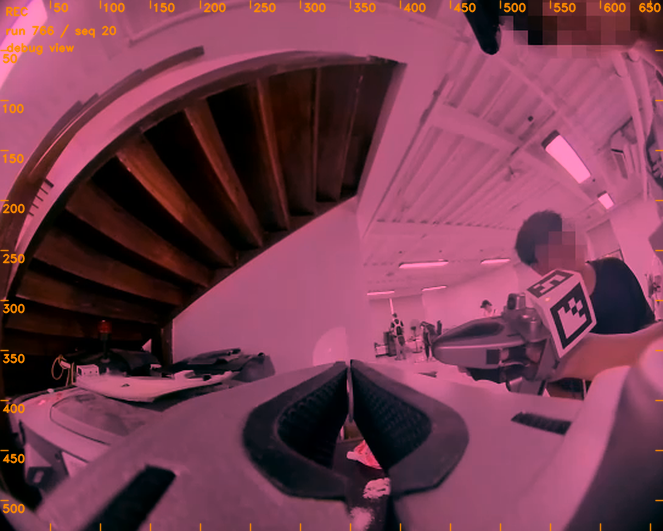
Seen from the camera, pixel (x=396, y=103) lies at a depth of 83 cm.
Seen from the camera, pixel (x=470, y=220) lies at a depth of 255 cm.
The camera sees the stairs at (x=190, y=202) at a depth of 82 cm.
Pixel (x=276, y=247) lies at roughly 156 cm from the camera.
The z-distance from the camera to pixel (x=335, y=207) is 176 cm.
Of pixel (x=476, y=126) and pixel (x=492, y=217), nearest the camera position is pixel (x=476, y=126).
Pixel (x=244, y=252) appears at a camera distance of 149 cm.
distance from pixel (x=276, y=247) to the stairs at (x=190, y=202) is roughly 81 cm
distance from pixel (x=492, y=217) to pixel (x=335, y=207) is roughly 272 cm
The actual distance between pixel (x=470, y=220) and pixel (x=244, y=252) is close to 327 cm.
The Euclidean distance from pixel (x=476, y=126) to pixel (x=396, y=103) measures 66 cm.
